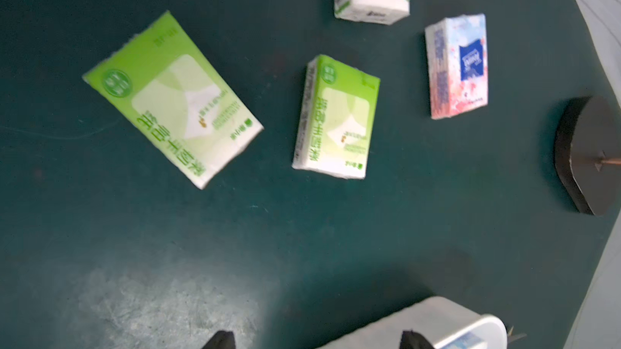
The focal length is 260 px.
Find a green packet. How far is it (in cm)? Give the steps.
Pixel: (158, 80)
Edges: (142, 132), (216, 72)
Size in the image = sqrt((216 - 142)^2 + (132 - 72)^2) = 95 px
True size ≈ 4.9 cm
Depth = focal length * true size / size in the image = 260 * 4.9 / 95 = 13.4 cm
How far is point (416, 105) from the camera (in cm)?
24.0
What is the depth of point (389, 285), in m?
0.264
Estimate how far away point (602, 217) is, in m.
0.451
